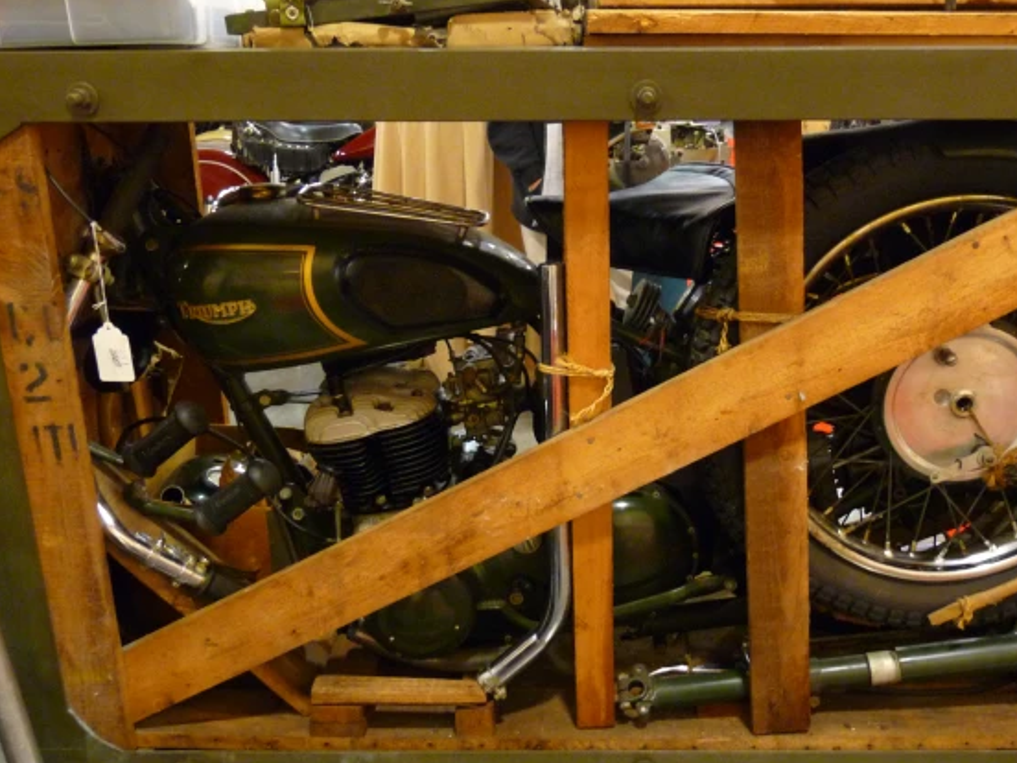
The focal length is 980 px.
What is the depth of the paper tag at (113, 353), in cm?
148.5
